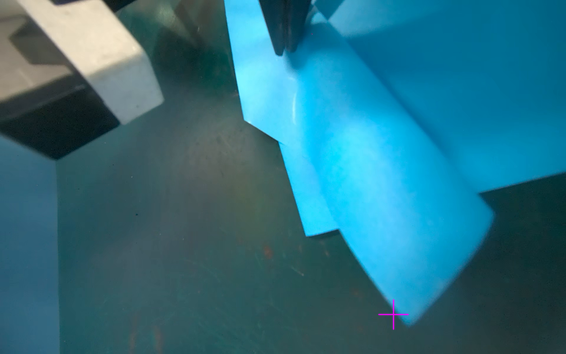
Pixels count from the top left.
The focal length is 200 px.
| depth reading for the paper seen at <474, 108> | 0.06 metres. |
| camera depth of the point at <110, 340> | 0.20 metres. |
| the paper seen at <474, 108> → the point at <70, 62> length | 0.12 metres. |
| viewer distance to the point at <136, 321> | 0.17 metres. |
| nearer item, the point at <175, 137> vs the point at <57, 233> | The point at <175, 137>. |
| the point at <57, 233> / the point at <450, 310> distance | 0.52 metres. |
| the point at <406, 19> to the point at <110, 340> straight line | 0.33 metres. |
